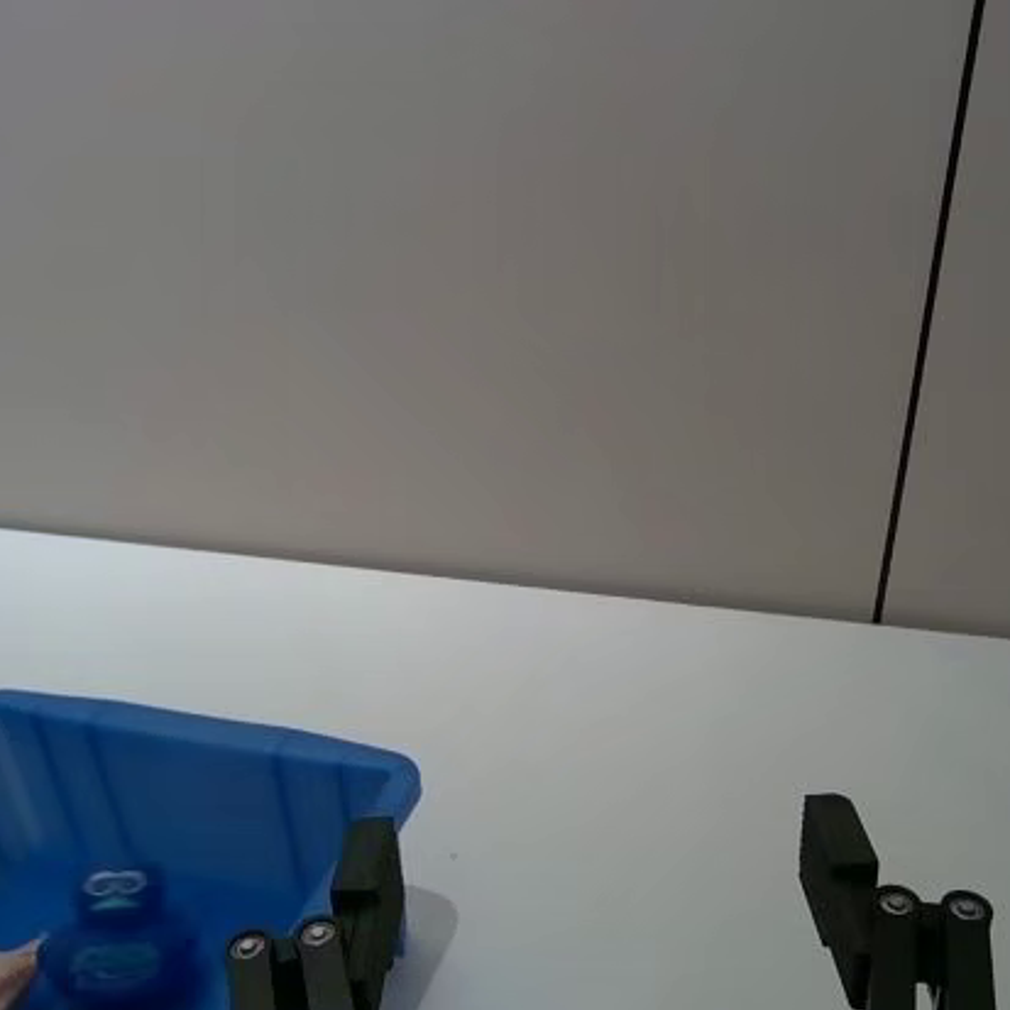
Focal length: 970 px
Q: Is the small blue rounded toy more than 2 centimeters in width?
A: yes
